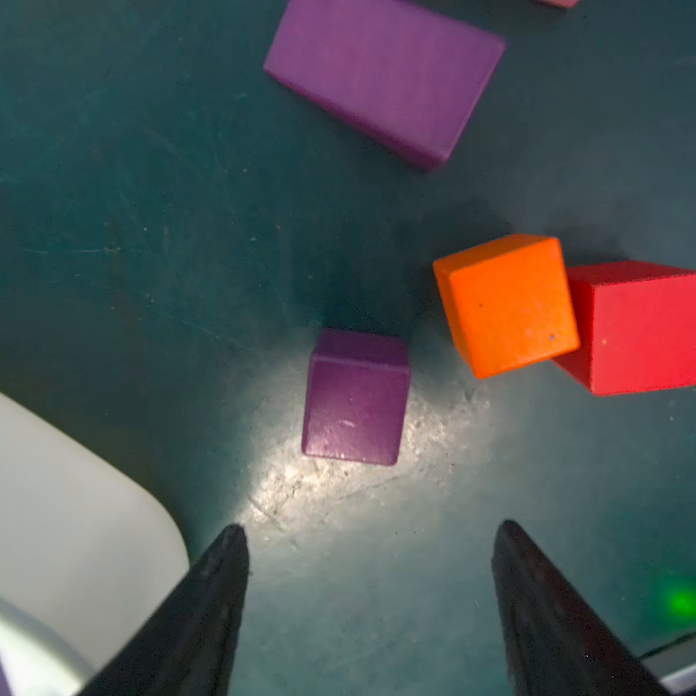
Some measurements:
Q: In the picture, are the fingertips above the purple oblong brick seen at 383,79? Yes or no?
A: No.
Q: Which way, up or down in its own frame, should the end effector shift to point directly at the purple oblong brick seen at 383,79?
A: Up.
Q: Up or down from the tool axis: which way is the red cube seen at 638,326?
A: Up.
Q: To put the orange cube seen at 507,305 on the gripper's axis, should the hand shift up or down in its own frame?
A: Up.
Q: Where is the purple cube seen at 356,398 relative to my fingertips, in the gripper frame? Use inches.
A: 0.1 in left, then 0.9 in up, then 1.1 in forward.
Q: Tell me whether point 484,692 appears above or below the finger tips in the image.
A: Below.
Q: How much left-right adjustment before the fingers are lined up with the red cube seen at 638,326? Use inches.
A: 2.9 in right.
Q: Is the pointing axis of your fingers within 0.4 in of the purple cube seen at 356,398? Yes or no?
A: No.
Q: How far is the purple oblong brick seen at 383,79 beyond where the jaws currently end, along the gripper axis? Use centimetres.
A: 5.8 cm.
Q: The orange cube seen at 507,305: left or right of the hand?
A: Right.
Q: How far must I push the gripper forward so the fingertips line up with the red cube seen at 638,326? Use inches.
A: 1.2 in.
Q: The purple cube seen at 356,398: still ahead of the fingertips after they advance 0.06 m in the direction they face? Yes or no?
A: No.
